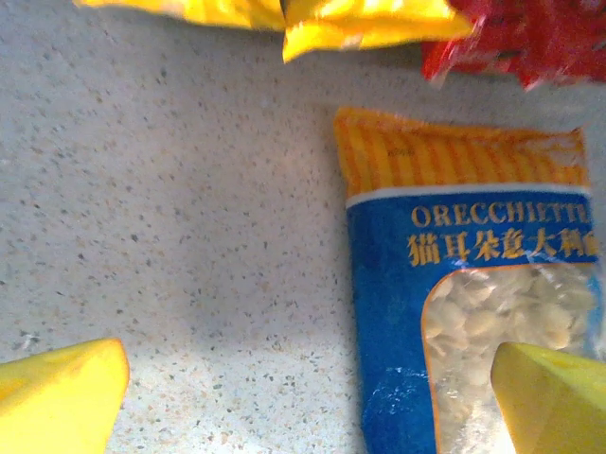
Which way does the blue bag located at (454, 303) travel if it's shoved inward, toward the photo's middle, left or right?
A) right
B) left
B) left
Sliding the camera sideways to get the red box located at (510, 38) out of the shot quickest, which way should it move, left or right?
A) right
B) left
B) left
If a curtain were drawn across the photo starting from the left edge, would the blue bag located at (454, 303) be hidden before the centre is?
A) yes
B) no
B) no
